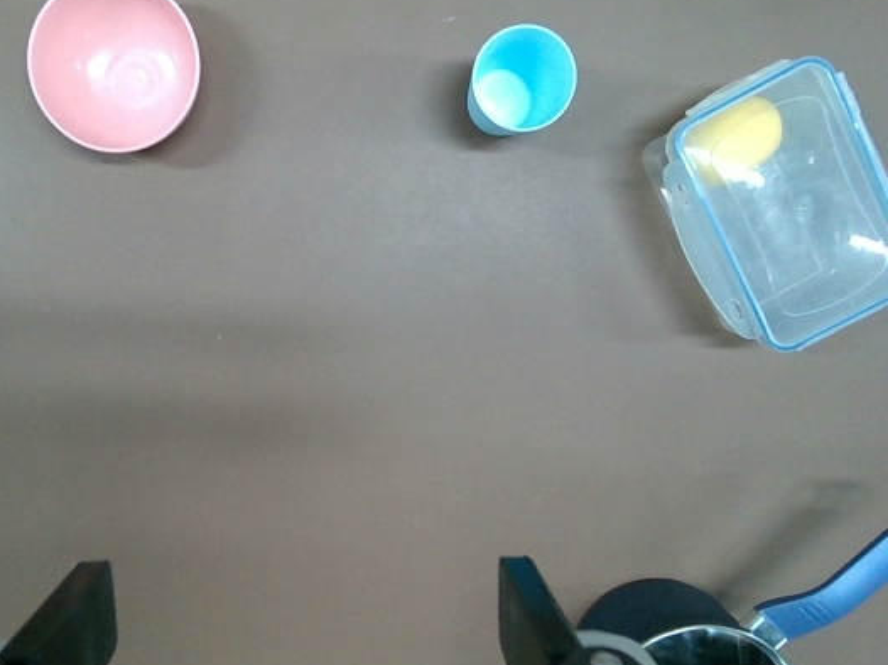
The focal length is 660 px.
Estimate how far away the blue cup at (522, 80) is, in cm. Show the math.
Real span ≈ 8.6 cm
Opposite edges: (522, 24), (522, 132)
Apparent span = 132 − 24 = 108 px
Depth = focal length × real span ÷ apparent span = 660 × 8.6 ÷ 108 = 52.6 cm
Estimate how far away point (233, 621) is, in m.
0.62
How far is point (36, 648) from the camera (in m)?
0.11
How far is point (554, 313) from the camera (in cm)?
57.7
